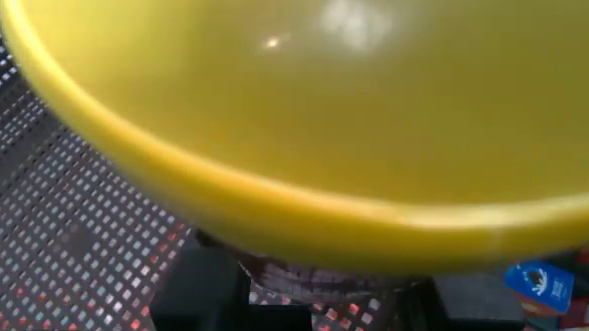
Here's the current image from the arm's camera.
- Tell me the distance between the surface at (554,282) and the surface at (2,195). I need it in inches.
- 26.1in
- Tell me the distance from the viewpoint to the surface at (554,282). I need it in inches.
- 15.7in
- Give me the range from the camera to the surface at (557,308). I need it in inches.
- 15.1in
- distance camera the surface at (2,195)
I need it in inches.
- 14.4in
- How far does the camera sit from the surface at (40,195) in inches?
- 14.1in
